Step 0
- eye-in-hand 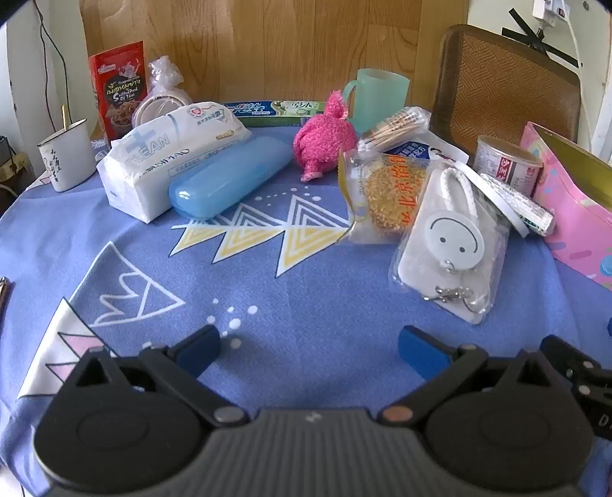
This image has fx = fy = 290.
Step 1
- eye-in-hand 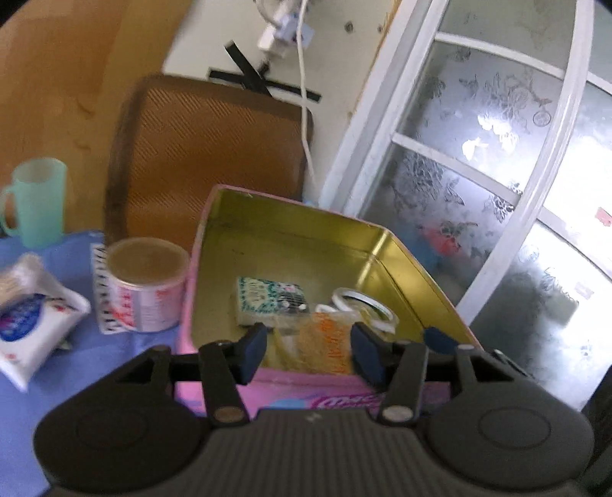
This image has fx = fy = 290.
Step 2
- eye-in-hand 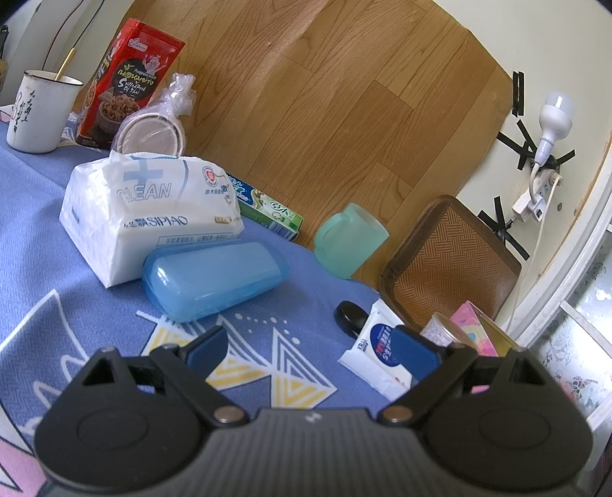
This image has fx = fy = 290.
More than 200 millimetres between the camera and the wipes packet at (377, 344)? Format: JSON {"result": true}
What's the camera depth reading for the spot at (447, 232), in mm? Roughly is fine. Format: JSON {"result_mm": 507}
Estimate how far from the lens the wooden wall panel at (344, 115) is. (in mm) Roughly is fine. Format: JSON {"result_mm": 432}
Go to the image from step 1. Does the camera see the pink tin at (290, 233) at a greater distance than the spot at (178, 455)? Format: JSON {"result": true}
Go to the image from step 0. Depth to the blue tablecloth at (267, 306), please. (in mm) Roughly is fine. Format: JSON {"result_mm": 161}
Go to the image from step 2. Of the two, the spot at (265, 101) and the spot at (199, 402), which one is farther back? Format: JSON {"result": "spot at (265, 101)"}
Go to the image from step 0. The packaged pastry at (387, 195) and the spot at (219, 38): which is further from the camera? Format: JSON {"result": "spot at (219, 38)"}
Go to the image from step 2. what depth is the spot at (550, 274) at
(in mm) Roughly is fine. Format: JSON {"result_mm": 589}
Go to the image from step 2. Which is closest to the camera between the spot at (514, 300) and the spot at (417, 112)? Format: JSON {"result": "spot at (417, 112)"}
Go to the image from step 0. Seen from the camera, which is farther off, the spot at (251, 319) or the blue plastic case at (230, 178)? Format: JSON {"result": "blue plastic case at (230, 178)"}
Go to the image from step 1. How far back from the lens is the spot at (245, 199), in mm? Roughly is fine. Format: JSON {"result_mm": 404}
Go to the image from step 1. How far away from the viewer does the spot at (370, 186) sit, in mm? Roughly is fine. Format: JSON {"result_mm": 619}
